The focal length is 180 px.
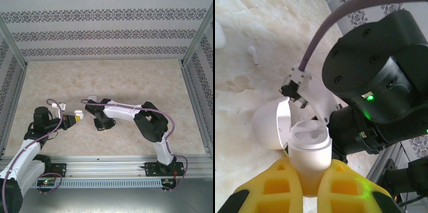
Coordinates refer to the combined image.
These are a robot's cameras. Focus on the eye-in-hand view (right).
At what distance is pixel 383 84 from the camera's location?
114 mm

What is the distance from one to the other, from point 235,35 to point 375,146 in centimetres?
27.9

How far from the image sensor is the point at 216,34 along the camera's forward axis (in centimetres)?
23.2

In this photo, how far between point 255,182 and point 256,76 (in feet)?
0.822

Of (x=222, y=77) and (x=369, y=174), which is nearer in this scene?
(x=222, y=77)

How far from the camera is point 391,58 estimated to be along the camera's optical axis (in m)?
0.107

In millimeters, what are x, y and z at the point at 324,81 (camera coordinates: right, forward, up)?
(2, 137, 20)

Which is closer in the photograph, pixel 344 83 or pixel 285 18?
pixel 344 83

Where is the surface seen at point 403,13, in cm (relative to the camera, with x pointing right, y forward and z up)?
(5.2, 11.5, 6.0)

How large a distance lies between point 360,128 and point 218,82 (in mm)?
195

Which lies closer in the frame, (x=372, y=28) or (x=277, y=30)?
(x=372, y=28)

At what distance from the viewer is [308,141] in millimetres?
78

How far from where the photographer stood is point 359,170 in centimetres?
43.0

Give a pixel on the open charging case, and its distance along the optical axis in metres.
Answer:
(309, 148), 0.076 metres

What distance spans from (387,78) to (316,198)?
0.248m

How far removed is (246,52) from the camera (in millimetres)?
291

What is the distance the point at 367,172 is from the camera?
45.9cm

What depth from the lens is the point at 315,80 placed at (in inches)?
8.86
